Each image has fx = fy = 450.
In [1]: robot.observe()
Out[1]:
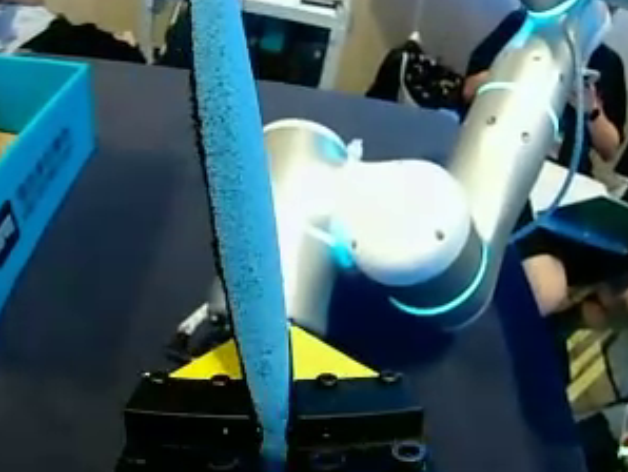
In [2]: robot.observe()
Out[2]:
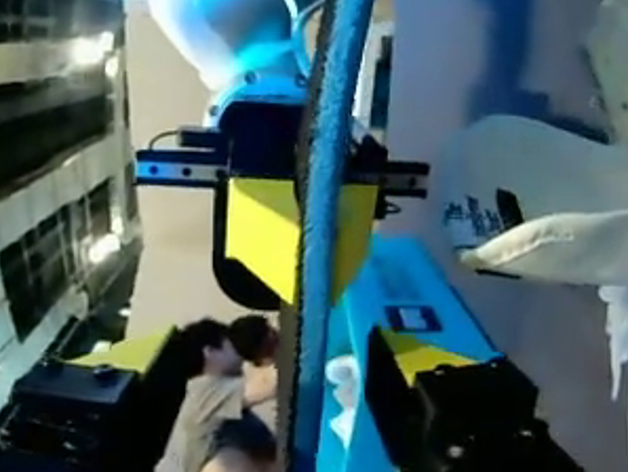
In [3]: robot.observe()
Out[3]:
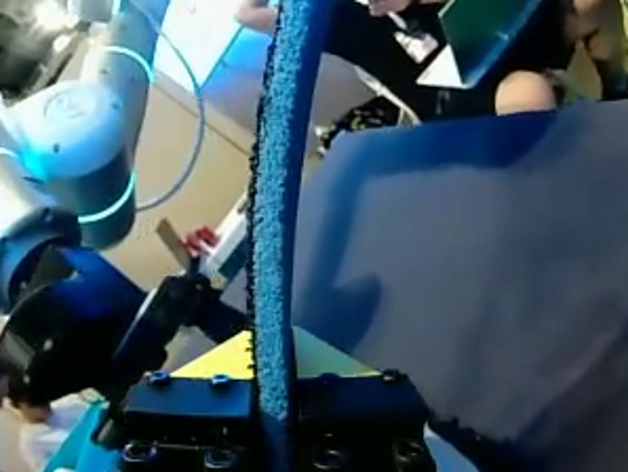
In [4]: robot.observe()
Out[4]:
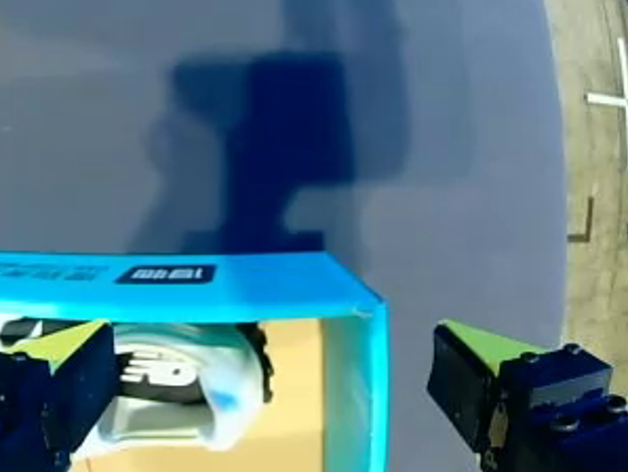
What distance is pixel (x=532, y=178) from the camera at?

36.5 cm

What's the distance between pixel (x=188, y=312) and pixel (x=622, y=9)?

180.2 cm

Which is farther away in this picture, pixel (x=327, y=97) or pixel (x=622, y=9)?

pixel (x=622, y=9)

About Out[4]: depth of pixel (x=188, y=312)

19.5 cm

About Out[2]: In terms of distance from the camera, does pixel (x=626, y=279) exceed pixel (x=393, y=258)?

no

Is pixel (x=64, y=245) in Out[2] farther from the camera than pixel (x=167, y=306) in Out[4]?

yes

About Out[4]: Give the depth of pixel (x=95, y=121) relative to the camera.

30.6 cm

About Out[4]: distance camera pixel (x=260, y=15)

31.5 cm

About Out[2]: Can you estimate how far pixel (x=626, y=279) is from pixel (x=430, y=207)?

55.4 cm

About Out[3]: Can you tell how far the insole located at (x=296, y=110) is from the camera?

6.5 cm

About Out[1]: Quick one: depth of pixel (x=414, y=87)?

144.7 cm

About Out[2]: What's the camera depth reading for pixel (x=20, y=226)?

479.6 cm

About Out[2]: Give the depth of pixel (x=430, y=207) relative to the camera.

64.0 cm

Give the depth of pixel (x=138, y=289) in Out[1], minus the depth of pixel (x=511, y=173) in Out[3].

7.4 cm

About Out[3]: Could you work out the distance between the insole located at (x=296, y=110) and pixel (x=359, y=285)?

46.0 cm

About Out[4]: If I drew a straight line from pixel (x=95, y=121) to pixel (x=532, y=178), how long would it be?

37.2 cm

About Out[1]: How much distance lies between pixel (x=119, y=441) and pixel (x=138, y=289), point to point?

17.5 cm

